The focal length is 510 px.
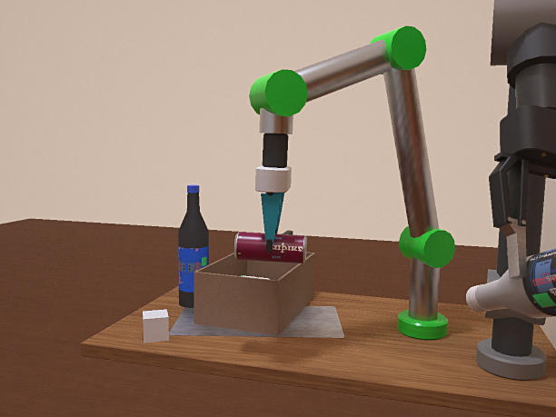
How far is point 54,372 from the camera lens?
2.294m

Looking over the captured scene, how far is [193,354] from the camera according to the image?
98.2 cm

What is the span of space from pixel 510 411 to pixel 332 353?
0.323 meters

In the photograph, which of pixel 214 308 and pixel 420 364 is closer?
pixel 420 364

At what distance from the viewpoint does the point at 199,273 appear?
1127 millimetres

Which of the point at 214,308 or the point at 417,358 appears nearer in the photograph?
the point at 417,358

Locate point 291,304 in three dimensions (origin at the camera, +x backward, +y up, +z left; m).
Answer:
(-1.163, -0.221, -0.030)

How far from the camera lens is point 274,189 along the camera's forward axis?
2.878ft

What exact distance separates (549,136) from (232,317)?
2.565 feet

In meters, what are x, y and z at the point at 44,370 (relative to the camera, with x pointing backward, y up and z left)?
(-2.320, -0.737, 1.067)

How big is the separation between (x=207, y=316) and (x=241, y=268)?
25.9 cm

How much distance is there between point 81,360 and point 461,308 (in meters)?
1.875

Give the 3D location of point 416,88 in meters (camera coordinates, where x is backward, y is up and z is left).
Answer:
(-1.005, 0.239, -0.276)

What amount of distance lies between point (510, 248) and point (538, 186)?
455 millimetres

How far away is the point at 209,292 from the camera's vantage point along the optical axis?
1124 mm

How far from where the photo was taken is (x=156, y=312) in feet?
3.525

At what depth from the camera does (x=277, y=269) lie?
1383 mm

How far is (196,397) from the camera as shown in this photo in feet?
6.850

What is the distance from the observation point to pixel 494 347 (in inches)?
36.74

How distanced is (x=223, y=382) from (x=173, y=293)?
3.295 feet
